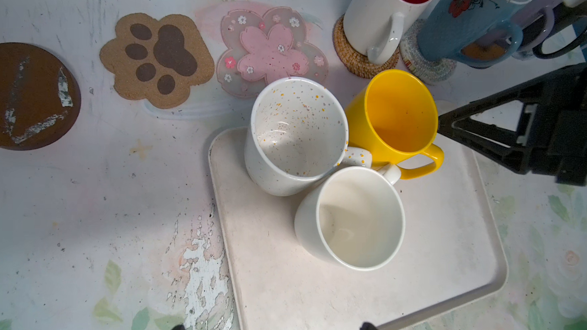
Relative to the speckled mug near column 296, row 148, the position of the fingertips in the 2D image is lower.
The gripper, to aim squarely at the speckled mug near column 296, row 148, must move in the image up.
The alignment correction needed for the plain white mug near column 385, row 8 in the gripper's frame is 13.1 cm right and 15.5 cm up.
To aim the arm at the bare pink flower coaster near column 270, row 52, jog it 0.4 cm left and 11.5 cm up.
